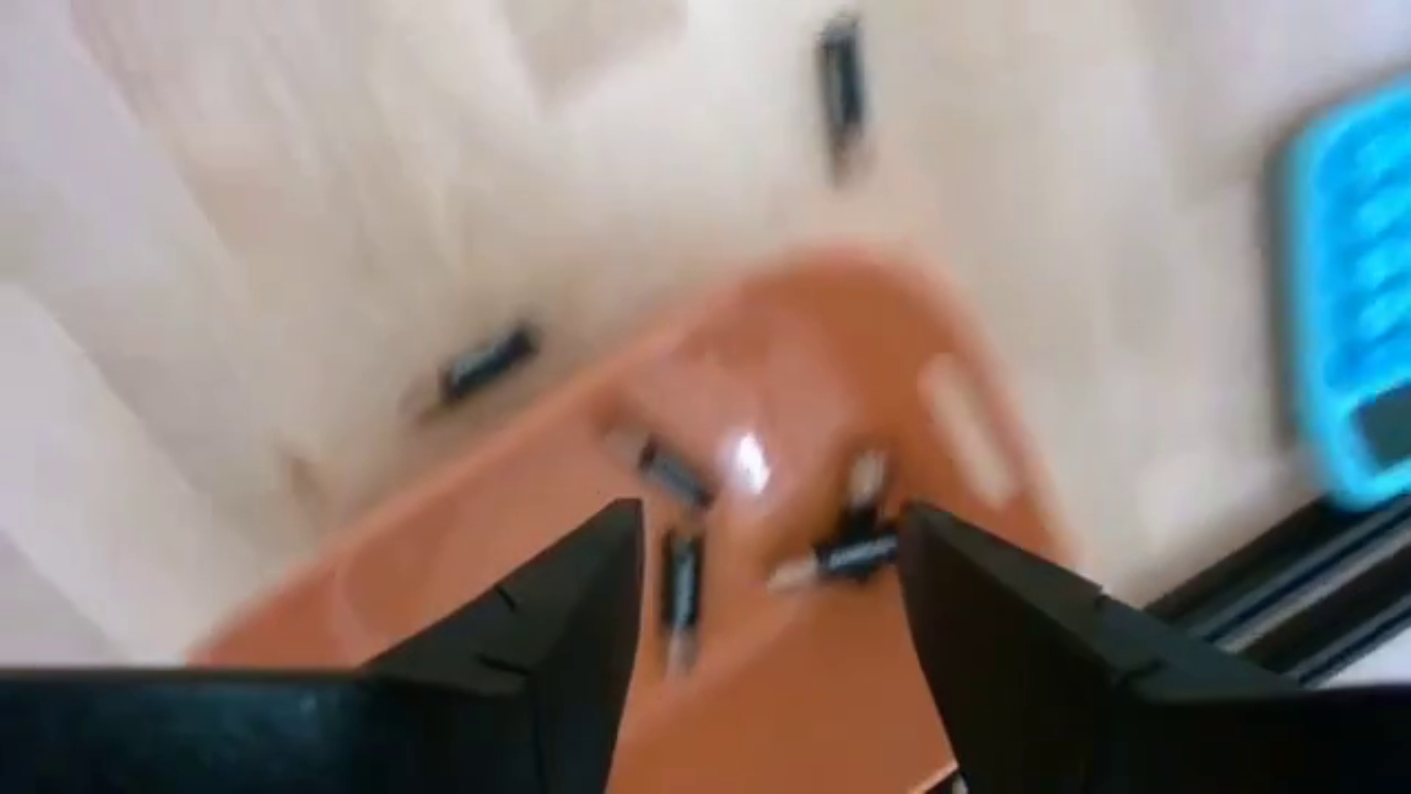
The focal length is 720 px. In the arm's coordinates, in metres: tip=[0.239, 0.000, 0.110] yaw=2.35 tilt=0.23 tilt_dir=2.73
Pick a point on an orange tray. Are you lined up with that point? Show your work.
Orange tray: at (781, 376)
Spot straight below the gripper: (663, 361)
Gap right in the image ≈ 0.039 m
Gap up in the image ≈ -0.008 m
Image right, in the arm's axes = (cos(yaw), sin(yaw)) = (cos(2.35), sin(2.35)) = (-0.703, 0.711)
Image up, in the arm's axes = (-sin(yaw), cos(yaw)) = (-0.711, -0.703)
Move = gap right × image right + gap up × image up = 0.039 × (-0.703, 0.711) + (-0.008) × (-0.711, -0.703) = (-0.022, 0.033) m
New position = tip + move = (0.239, 0.000) + (-0.022, 0.033) = (0.217, 0.033) m
Distance to move = √((-0.022)² + 0.033²) = 0.040 m
Lined up (within 0.02 m)? 0.040 ≥ 0.02, so no
